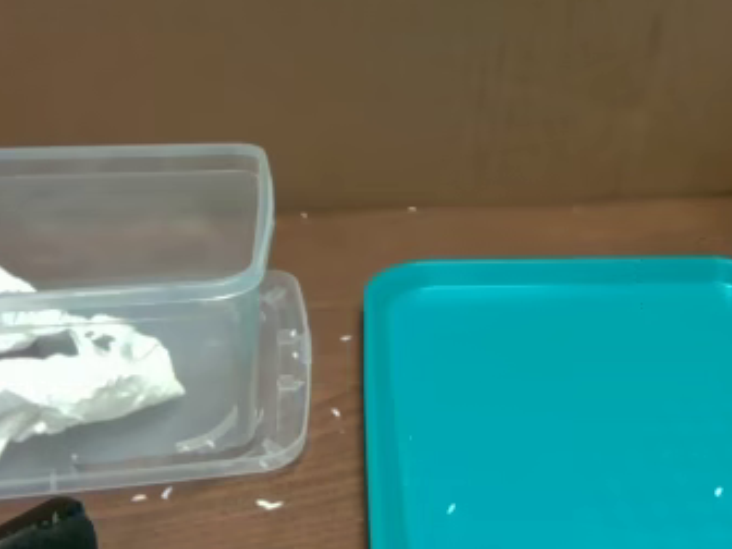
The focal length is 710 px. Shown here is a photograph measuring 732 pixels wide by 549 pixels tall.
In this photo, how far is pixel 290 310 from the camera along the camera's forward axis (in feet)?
1.549

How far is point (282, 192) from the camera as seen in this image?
24.45 inches

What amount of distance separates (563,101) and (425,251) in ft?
0.611

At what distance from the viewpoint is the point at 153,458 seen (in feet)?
1.142

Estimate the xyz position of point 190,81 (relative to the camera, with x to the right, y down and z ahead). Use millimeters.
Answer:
(-135, -150, 570)

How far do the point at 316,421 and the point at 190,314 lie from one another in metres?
0.112

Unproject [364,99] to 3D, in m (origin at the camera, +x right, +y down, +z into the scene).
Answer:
(0.001, -0.143, 0.586)

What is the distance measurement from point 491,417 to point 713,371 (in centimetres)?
14.6

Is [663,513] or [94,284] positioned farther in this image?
[94,284]

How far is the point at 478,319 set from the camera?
459 millimetres

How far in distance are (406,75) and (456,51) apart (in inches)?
1.77

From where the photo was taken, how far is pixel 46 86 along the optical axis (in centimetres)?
56.3

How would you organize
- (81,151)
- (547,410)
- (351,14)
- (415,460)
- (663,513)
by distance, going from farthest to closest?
(351,14), (81,151), (547,410), (415,460), (663,513)

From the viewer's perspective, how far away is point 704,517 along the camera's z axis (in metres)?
0.307

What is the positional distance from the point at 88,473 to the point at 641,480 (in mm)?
261

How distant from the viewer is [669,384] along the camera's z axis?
394 mm

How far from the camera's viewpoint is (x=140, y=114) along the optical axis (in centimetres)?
57.8

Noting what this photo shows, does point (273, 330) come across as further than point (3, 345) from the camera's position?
Yes

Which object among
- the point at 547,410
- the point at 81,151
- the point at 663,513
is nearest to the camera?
the point at 663,513

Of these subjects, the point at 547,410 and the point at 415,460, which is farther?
the point at 547,410

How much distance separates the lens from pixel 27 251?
18.17 inches

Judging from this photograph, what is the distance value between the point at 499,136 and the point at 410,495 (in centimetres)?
37.5

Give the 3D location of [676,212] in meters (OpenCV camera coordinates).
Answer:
(0.287, -0.057, 0.630)
